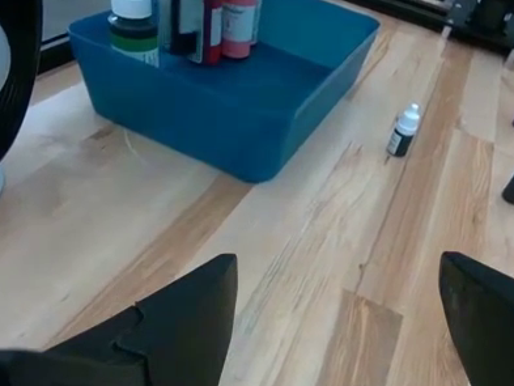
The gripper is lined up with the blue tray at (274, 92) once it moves 0.042 meters to the left and 0.012 meters up.
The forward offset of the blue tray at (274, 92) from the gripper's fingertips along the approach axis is 0.350 meters.
